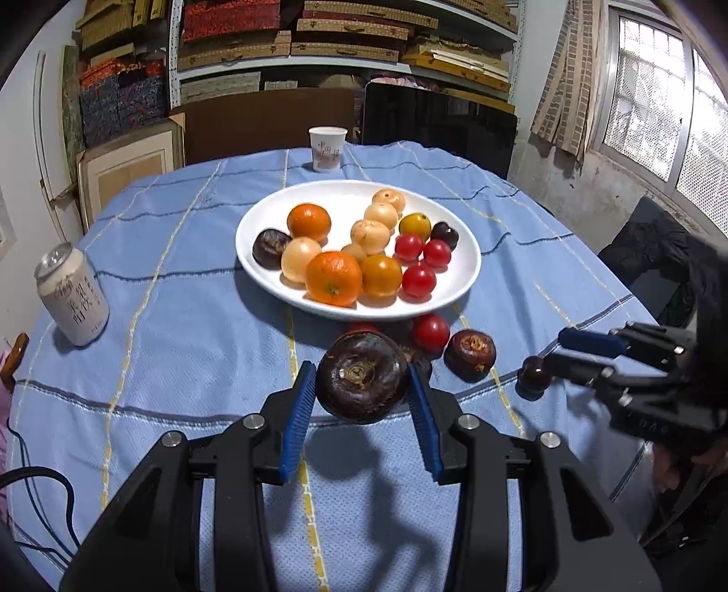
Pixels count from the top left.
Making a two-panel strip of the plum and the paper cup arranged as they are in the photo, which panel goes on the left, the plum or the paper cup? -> The paper cup.
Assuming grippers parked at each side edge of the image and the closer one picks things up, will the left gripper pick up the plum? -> No.
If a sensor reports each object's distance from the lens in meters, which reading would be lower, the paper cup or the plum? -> The plum.
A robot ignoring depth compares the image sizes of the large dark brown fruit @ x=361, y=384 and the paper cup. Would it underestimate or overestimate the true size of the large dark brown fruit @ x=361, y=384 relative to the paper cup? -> Overestimate.
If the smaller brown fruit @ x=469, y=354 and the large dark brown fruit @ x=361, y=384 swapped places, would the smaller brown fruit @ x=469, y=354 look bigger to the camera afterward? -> Yes.
